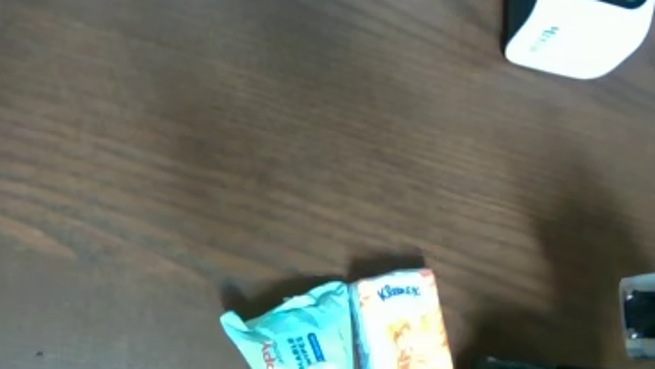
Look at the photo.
1. Distance of the spot at (x=102, y=60) from the lens (cm)? A rough figure will do. Digits only.
36
2. Can you tell how far the spot at (x=355, y=303) is from the camera (cm)? A rough figure will do. Digits only.
34
3. So which is further, the spot at (x=535, y=94) or the spot at (x=76, y=258)?
spot at (x=535, y=94)
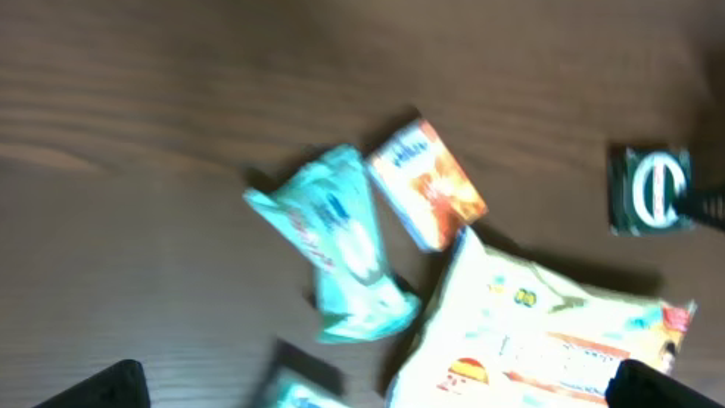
4. Distance of the spot at (x=320, y=77) from the lens (cm)? A rough figure will do. Digits only.
33
5. Can you tell how far the spot at (x=713, y=267) is from the camera (cm)? A rough figure will do. Digits only.
41
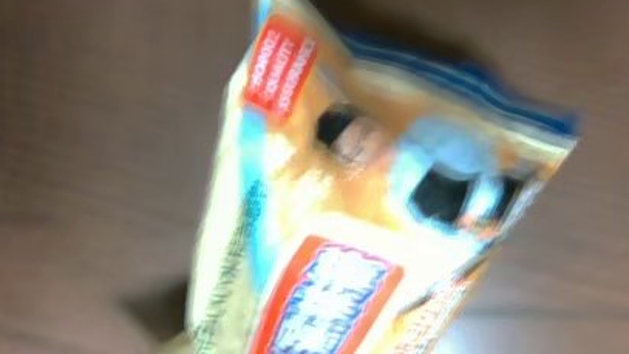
6. Distance of the spot at (x=115, y=158) from the lens (cm)? A rough figure will do. Digits only.
23
7. Can you tell how far the spot at (x=67, y=156) is from the camera (cm)? A rough figure will do. Digits only.
23
